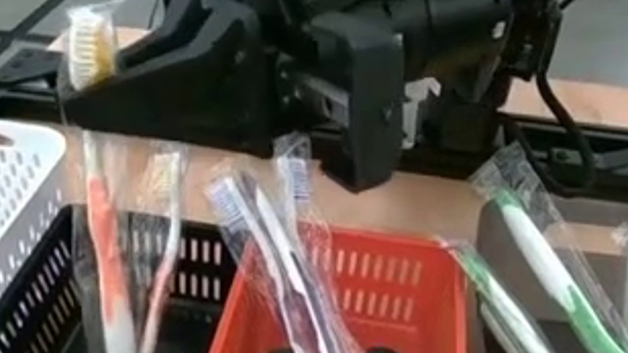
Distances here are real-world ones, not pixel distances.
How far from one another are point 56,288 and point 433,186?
0.891 ft

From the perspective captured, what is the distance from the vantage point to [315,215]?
1.157ft

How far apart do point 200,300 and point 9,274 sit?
0.11 metres

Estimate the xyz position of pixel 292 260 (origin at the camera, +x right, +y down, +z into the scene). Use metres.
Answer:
(-0.011, 0.042, 0.328)

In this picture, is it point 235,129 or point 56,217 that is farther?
point 56,217

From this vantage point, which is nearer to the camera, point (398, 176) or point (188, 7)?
point (188, 7)

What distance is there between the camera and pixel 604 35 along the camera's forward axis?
2744mm

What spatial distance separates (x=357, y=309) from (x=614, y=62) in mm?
2482

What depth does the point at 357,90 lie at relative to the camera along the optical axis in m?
0.21

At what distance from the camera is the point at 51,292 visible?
339 millimetres

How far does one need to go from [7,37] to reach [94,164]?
2617mm

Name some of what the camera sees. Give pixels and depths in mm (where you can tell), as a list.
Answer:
- orange handle (102, 227)
- orange bin (410, 315): 366 mm
- black bin (49, 339): 334 mm
- grey bin (569, 339): 323 mm

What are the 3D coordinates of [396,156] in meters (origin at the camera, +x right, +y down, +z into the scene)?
(0.028, -0.006, 0.230)

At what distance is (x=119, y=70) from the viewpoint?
0.26 meters

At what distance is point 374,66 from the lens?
213 millimetres

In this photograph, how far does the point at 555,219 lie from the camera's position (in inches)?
12.87

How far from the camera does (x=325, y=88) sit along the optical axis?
228 millimetres

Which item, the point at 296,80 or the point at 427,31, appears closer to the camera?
the point at 296,80
